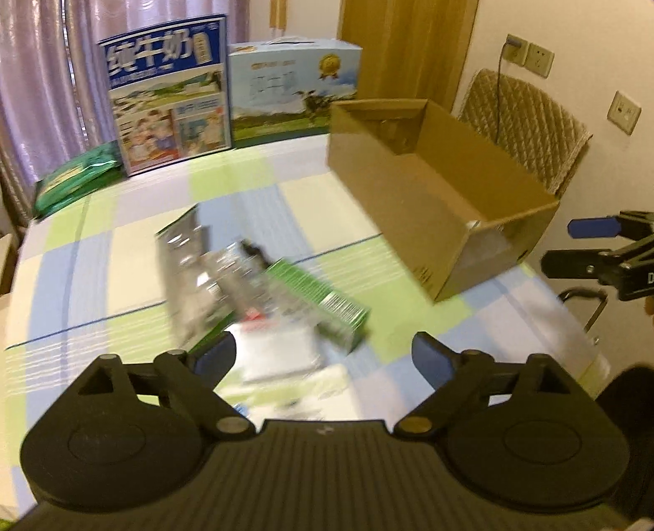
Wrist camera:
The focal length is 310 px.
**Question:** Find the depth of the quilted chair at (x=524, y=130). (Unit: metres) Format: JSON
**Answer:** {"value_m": 0.701}

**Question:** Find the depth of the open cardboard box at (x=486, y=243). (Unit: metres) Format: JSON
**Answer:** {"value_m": 0.317}

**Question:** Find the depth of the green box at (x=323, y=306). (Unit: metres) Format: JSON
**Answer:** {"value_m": 0.303}

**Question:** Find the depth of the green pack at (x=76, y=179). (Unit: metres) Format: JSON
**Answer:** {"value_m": 0.428}

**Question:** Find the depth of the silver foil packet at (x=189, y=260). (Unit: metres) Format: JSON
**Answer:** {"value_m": 0.322}

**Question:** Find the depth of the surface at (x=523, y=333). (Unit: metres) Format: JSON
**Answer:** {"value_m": 0.355}

